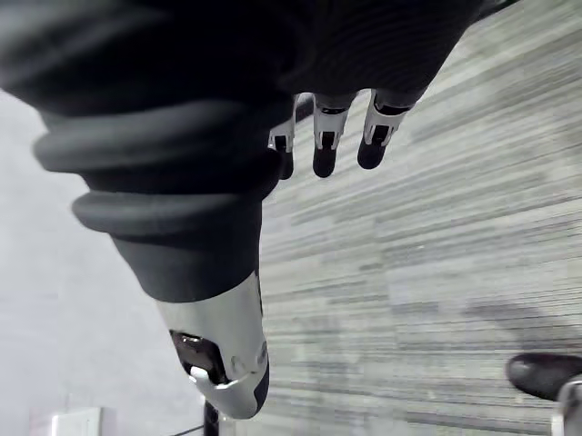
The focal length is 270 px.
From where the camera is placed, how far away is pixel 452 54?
2.053ft

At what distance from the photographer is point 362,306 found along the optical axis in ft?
2.141

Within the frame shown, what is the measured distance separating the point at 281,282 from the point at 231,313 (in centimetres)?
75.1

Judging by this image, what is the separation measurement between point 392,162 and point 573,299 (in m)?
0.417

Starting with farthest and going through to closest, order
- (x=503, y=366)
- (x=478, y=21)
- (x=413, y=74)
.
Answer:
(x=478, y=21), (x=503, y=366), (x=413, y=74)

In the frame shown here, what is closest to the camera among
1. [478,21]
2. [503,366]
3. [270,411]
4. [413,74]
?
[413,74]

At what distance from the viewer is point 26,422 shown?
46.8cm

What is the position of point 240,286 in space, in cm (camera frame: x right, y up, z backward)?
(-1.1, -1.5, -6.8)

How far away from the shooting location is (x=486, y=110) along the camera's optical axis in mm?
564

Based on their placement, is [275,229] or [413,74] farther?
[275,229]

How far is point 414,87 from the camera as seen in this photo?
0.074 meters

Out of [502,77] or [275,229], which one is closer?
[502,77]

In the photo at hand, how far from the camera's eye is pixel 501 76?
22.03 inches

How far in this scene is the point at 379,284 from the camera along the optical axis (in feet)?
2.093

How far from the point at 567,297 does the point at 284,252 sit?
60.4 centimetres

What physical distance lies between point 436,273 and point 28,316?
80.6 cm

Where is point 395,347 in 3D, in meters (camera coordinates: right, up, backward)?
(0.241, -0.261, -0.596)

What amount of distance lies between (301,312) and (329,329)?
0.092 m

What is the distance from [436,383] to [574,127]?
53.5 cm

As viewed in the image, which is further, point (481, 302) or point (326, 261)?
point (326, 261)

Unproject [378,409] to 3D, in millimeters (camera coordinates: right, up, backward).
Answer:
(205, -395, -594)

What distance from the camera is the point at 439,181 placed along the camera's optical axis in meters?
0.597

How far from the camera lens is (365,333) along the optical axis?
2.093 feet
